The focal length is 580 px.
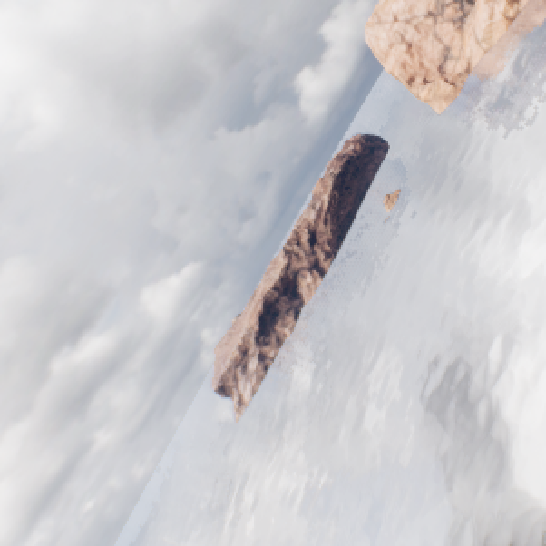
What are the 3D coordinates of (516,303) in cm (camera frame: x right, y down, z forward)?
(2475, 319, 5704)

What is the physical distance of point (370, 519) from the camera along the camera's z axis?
6871cm

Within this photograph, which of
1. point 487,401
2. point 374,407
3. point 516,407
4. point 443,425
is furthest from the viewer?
point 374,407

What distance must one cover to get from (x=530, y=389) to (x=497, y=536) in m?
11.1

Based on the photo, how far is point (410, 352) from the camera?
80.0 metres

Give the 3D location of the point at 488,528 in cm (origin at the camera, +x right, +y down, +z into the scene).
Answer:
(1689, 1915, 4669)

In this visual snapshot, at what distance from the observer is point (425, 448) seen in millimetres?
63161

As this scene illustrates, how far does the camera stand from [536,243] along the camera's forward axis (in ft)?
191

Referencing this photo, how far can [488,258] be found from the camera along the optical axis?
225ft

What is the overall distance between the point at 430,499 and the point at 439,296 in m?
28.7

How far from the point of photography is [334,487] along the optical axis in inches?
3341

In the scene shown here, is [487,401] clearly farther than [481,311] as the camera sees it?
No

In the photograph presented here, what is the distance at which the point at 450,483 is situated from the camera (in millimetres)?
55064

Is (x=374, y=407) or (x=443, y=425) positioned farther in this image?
(x=374, y=407)

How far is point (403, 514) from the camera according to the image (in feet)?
203

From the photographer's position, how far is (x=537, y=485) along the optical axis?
1685 inches

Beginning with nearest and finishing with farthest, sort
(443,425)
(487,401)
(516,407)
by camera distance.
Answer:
(516,407) < (487,401) < (443,425)

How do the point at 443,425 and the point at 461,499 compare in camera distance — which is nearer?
the point at 461,499

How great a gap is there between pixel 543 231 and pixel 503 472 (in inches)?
965

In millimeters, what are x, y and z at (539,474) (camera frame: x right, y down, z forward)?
(19698, 14505, 43086)

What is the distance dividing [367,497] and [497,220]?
3609 cm

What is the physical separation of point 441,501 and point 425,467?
6228mm

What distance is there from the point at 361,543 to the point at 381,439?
11.7 m
